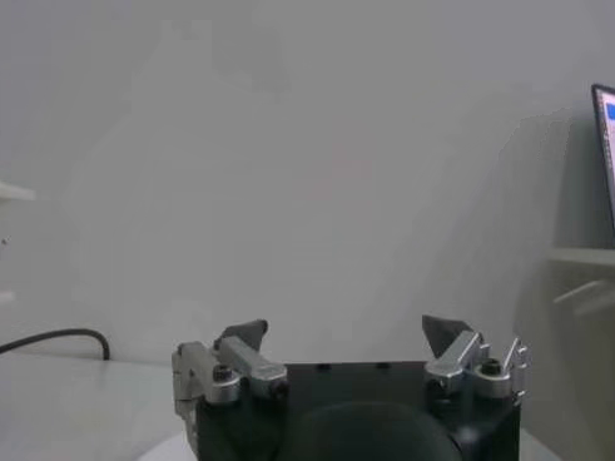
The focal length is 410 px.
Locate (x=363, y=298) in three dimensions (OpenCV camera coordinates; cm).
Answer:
(8.1, 9.7, 57.9)

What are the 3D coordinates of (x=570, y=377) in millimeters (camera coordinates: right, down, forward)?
(424, 237, 628)

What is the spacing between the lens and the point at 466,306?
0.602 m

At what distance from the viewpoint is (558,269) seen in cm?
62.2

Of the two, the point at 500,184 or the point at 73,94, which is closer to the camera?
the point at 73,94

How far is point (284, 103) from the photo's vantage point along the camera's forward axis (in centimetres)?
56.6

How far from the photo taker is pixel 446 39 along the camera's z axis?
600mm

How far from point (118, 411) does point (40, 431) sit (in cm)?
6.3

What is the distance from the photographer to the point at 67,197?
529mm

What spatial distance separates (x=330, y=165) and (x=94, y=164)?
0.301 m

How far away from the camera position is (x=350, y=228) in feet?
1.896

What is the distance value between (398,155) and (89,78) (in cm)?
41.6

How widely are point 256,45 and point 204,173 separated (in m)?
0.185

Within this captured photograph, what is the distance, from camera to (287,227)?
0.565 m

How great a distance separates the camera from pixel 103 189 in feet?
1.754

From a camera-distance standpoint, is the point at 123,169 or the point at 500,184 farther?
the point at 500,184

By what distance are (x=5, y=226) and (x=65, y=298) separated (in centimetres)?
11.1

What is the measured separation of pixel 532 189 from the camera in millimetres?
621

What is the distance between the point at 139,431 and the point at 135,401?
0.063 metres

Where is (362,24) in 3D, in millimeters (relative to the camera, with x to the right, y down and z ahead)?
(79, -291, 582)
